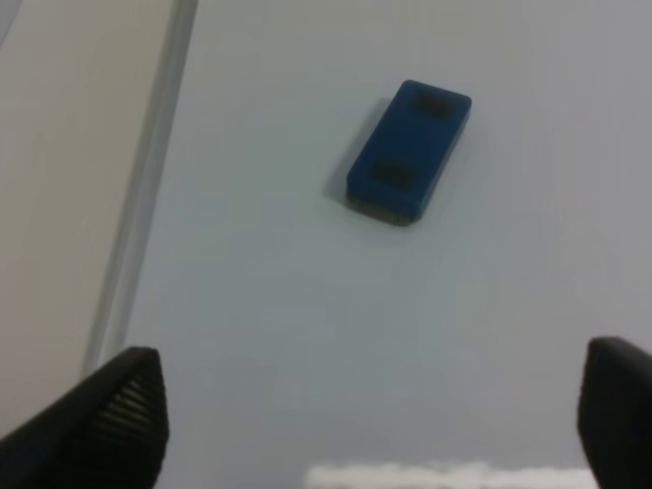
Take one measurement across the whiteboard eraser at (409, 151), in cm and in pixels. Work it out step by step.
Real size ≈ 5.1 cm
Edge pixels: (372, 133), (443, 167)
Size in the image = sqrt((443 - 372)^2 + (167 - 133)^2) = 79 px
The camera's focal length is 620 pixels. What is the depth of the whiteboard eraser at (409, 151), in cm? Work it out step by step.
Distance from the camera = focal length * real size / size in the image = 620 * 5.1 / 79 = 40.0 cm
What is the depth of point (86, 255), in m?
0.397
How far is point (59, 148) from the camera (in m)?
0.440
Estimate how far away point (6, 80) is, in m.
0.474
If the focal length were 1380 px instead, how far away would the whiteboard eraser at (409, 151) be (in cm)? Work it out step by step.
Distance from the camera = focal length * real size / size in the image = 1380 * 5.1 / 79 = 89.1 cm
